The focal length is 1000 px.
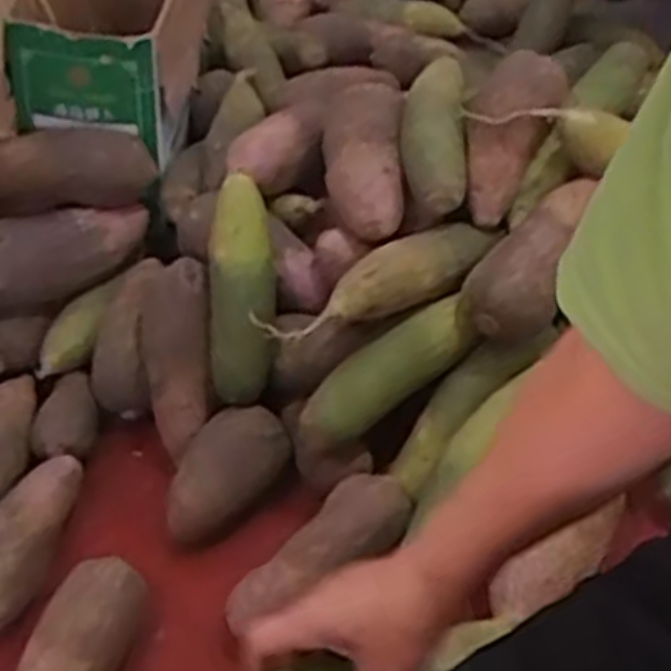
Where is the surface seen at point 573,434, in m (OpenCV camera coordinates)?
(0.114, 0.048, 0.478)

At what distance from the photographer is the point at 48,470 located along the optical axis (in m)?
0.834

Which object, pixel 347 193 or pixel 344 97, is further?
pixel 344 97

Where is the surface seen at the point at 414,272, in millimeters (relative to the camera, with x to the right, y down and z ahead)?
(65, -51, 812)

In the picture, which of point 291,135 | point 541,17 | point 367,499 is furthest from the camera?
point 541,17

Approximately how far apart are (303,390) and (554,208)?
0.876 ft

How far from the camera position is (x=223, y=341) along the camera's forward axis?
826mm

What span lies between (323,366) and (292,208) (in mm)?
170

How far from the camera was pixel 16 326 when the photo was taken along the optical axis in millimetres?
951

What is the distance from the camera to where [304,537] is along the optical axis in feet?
2.505

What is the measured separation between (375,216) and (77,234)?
29.3cm

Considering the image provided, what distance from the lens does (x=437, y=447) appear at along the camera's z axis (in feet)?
2.704

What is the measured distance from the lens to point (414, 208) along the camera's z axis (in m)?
0.897

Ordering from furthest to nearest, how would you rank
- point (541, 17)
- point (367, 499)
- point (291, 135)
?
point (541, 17) > point (291, 135) > point (367, 499)

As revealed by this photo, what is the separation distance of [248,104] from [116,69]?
176 mm

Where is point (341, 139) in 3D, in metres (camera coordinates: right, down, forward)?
(0.006, -0.177, 0.907)

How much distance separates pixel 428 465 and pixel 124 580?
25.4cm

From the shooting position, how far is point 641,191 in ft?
1.069

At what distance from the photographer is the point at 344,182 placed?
2.782 feet

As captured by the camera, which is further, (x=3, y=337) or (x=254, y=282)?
(x=3, y=337)

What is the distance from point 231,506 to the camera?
2.680ft

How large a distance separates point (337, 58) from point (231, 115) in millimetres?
316

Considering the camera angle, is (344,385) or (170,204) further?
(170,204)
